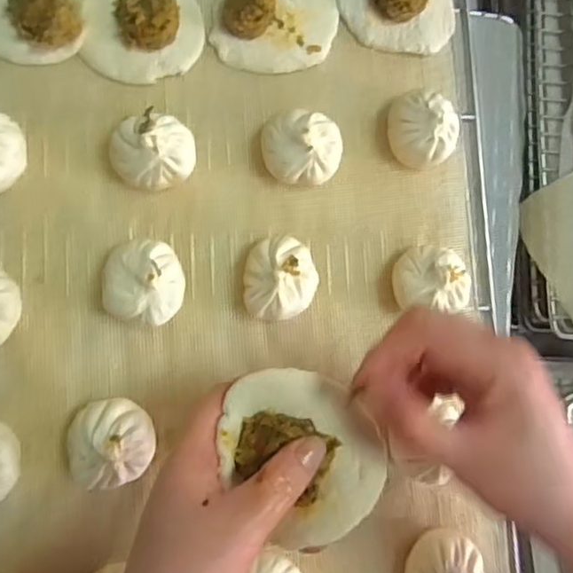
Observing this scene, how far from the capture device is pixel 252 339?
0.453m

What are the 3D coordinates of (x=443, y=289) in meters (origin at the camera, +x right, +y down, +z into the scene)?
(0.107, 0.000, 0.429)

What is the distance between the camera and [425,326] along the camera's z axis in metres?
0.310

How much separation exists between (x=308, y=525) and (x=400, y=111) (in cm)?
27.4

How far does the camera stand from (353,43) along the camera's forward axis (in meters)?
0.460

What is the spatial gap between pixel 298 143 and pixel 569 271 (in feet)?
0.754

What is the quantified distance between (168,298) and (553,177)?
0.304 metres

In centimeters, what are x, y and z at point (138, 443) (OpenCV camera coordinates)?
(-9.2, 9.5, 40.9)

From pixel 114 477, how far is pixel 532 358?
10.10 inches

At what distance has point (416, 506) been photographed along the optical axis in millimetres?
476

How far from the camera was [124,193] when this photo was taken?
437mm

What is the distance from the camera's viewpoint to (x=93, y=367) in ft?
1.437

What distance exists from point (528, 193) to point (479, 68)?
10.8 cm

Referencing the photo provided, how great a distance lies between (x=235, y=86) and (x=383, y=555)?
0.352 m

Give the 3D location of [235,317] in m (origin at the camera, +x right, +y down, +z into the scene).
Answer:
(-0.036, 0.020, 0.451)

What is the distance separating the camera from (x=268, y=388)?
33.5cm

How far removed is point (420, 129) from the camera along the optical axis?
0.428m

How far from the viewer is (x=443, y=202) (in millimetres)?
475
